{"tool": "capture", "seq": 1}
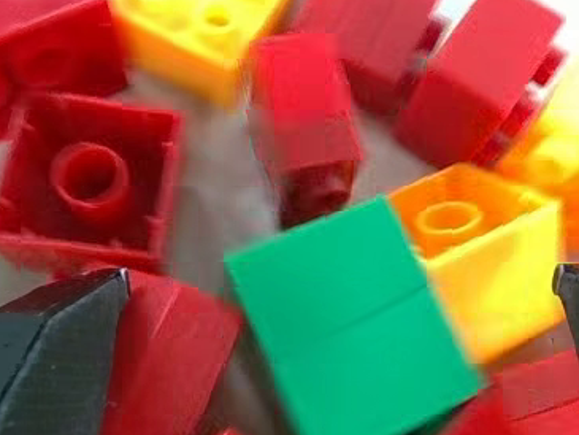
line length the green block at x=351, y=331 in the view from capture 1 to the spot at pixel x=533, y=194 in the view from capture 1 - 49 mm
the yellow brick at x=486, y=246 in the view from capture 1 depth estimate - 113 mm
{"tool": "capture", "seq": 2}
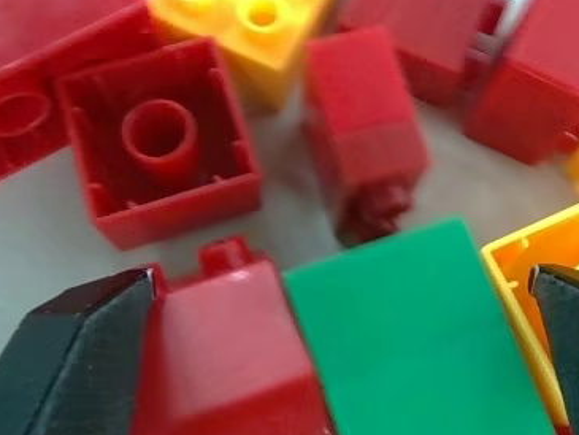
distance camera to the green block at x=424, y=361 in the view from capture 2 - 96 mm
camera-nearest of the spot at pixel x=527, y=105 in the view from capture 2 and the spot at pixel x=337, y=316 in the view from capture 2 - The spot at pixel x=337, y=316 in the view from capture 2
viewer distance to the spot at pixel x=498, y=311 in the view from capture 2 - 98 mm
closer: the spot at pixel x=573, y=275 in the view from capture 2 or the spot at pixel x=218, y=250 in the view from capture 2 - The spot at pixel x=573, y=275 in the view from capture 2
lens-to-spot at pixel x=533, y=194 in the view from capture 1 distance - 122 mm
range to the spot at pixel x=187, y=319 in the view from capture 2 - 99 mm
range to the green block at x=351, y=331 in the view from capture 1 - 103 mm
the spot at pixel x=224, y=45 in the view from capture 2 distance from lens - 121 mm
